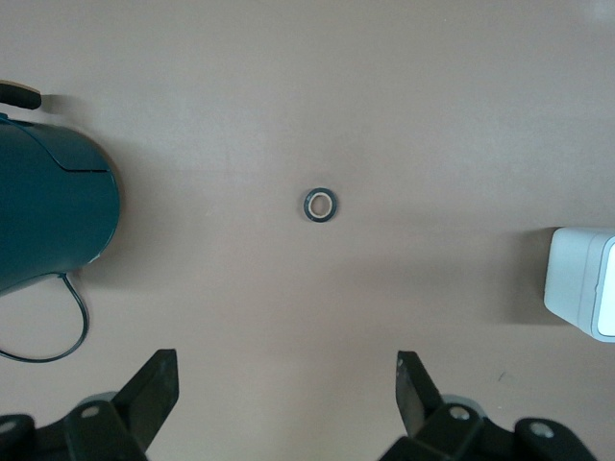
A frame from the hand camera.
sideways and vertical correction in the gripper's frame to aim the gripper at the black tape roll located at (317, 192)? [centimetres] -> You'd move 2.1 centimetres to the right and 9.1 centimetres up.
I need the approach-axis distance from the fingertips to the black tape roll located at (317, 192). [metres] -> It's 0.431 metres.
